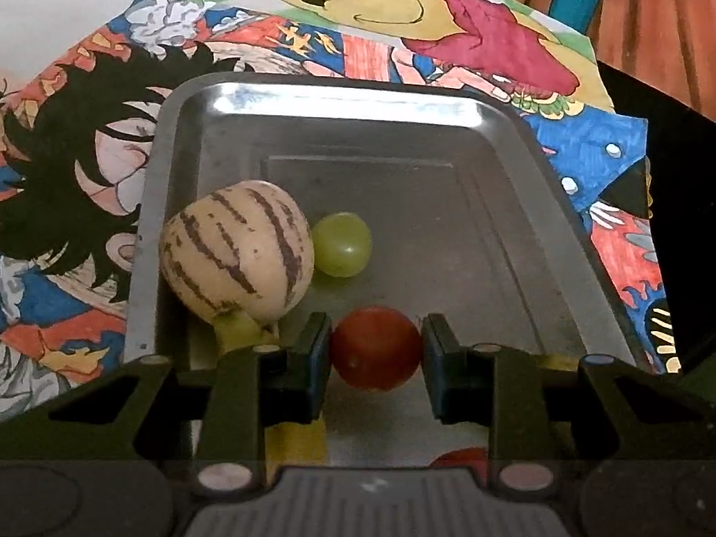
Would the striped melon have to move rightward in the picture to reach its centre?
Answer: yes
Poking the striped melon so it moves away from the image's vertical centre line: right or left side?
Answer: right
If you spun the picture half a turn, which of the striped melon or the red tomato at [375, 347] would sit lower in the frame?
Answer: the striped melon
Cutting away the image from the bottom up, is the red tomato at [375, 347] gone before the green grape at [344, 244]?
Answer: yes
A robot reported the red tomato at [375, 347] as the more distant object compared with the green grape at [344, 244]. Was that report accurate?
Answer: no
